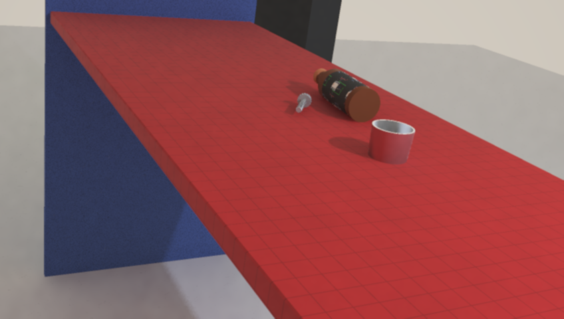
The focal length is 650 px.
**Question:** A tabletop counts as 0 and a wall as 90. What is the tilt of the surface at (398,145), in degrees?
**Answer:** Approximately 87 degrees

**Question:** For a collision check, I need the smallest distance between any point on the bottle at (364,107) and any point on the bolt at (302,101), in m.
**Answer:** Approximately 0.034m

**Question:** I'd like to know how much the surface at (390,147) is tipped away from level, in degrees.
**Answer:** Approximately 87 degrees

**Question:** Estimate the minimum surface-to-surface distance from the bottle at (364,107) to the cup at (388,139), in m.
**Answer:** Approximately 0.121m

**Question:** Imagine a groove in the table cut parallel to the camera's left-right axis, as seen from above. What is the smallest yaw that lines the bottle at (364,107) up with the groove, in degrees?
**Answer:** Approximately 69 degrees

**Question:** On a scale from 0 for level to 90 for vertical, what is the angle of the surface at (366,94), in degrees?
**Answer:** Approximately 90 degrees

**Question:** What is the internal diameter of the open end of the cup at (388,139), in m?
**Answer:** Approximately 0.056m

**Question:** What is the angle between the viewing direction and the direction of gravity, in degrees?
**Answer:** Approximately 69 degrees

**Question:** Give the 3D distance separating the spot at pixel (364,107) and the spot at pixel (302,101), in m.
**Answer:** Approximately 0.102m

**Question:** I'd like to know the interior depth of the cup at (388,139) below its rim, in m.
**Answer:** Approximately 0.040m

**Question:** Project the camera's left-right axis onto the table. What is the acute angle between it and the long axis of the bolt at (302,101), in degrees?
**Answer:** Approximately 80 degrees

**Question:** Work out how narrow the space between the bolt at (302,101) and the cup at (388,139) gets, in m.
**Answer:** Approximately 0.155m

